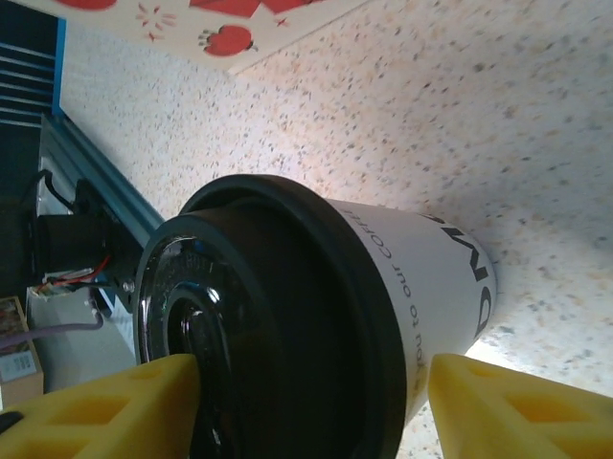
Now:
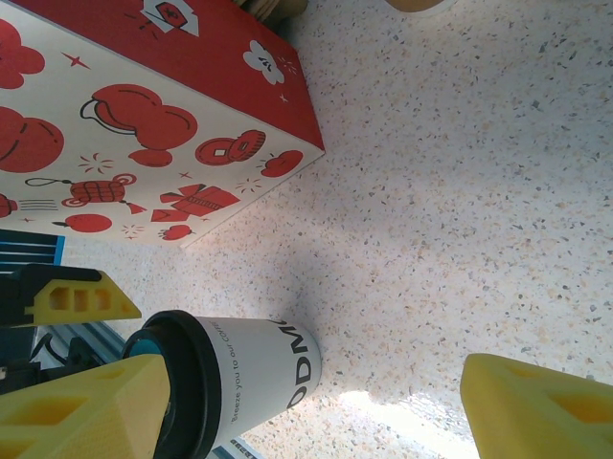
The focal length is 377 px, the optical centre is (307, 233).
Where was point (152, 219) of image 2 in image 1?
[193, 1]
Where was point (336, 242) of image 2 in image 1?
[573, 93]
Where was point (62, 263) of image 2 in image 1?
[63, 82]
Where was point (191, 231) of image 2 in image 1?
[251, 45]
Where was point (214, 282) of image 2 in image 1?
[280, 136]
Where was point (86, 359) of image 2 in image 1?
[96, 208]
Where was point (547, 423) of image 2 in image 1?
on the gripper
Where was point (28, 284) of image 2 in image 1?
out of view
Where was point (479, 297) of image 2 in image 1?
out of view
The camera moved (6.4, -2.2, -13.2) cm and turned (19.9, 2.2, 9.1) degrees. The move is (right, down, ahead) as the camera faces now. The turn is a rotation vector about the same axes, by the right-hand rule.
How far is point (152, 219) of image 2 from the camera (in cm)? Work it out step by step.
In image 1: (193, 1)
Lens distortion: small
Without the rotation = (193, 1) rotated by (-19.9, -2.2, -9.1) degrees = (170, 171)
Disparity in y = 171 - 219 = -48 px
Pixels from centre = 171 - 233 = -62 px
Depth = (focal length * move down - pixels from centre * move ahead) / disparity = (377 * (-2.2) - (-62) * (-13.2)) / (-48) = (-829.4 - 818.4) / (-48) = -1647.8 / (-48) = 34.3 cm
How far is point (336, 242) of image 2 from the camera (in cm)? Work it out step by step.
In image 1: (573, 93)
Lens distortion: small
Without the rotation = (573, 93) rotated by (-19.9, -2.2, -9.1) degrees = (520, 197)
Disparity in x = 520 - 336 = 184 px
Pixels from centre = 520 - 307 = 213 px
Depth = (focal length * move right - pixels from centre * move ahead) / disparity = (377 * 6.4 - 213 * (-13.2)) / 184 = (2412.8 - (-2811.6)) / 184 = 5224.4 / 184 = 28.4 cm
